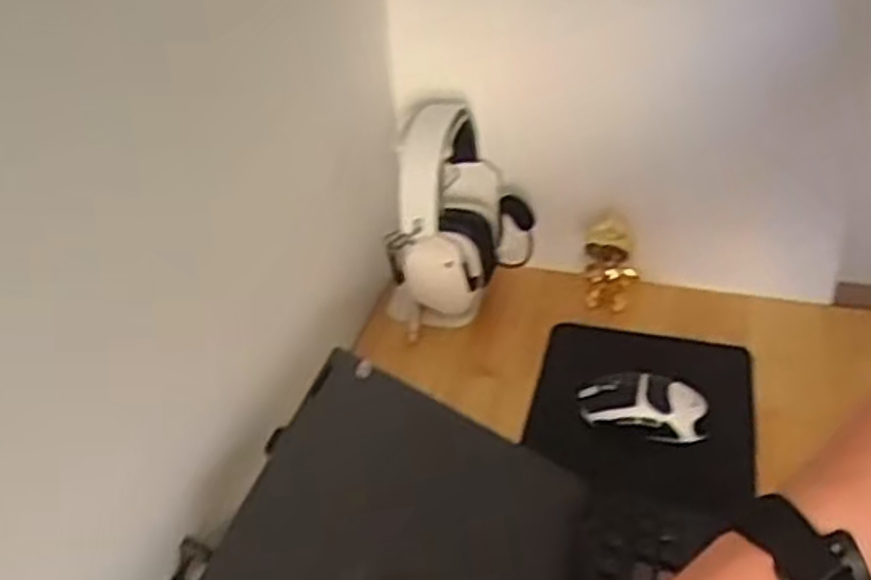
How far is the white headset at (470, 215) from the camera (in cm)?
101.8
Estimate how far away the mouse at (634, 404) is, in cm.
88.0
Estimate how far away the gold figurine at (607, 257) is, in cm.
104.7
